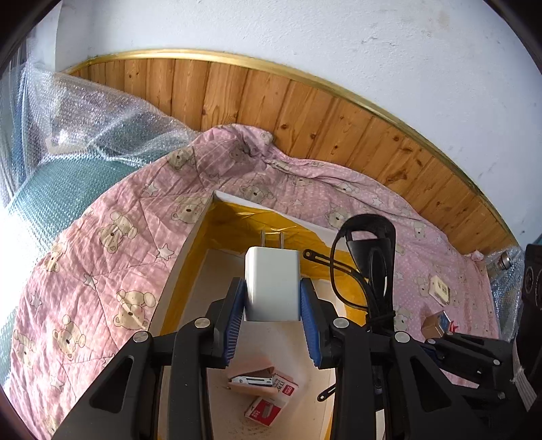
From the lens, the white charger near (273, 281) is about eleven centimetres away.
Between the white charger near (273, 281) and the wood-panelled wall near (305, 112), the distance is forty centimetres.
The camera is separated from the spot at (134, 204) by twenty-eight centimetres.
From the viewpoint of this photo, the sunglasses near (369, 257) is twelve centimetres away.
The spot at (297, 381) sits twenty-two centimetres from the camera.
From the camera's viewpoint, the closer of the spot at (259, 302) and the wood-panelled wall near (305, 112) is the spot at (259, 302).
